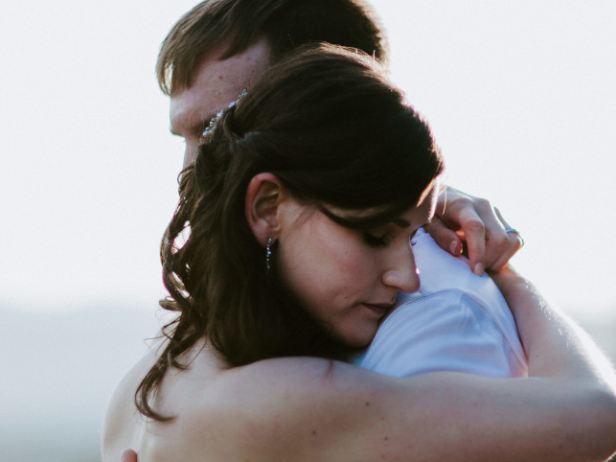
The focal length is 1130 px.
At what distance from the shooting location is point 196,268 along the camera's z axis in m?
2.55

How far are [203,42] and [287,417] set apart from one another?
135 cm

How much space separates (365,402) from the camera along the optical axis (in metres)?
2.18

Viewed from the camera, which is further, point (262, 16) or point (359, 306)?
point (262, 16)

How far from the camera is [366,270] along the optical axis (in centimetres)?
238

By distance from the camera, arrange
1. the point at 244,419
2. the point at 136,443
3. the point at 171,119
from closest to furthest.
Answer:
1. the point at 244,419
2. the point at 136,443
3. the point at 171,119

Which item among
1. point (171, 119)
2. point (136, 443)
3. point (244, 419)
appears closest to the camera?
point (244, 419)

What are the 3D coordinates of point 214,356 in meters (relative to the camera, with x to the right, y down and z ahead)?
(-0.20, 0.27, 2.44)

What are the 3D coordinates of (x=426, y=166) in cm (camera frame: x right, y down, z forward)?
(25, -13, 235)

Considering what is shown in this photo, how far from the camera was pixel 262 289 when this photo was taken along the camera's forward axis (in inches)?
93.8

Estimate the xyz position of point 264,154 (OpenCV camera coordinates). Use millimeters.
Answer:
(-89, -158, 2367)

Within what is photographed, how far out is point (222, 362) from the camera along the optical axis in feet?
7.87

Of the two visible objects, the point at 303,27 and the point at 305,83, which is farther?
the point at 303,27

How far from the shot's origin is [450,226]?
295 cm

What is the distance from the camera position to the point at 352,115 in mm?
2291

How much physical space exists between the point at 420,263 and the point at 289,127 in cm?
58

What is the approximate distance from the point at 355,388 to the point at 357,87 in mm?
612

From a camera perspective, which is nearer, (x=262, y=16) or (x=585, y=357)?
(x=585, y=357)

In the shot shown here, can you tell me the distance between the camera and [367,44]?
3.34 metres

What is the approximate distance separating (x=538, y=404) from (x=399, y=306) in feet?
1.31

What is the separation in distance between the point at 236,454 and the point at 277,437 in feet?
0.36

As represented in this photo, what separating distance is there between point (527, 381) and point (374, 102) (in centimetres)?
65

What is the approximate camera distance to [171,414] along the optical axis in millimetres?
2393
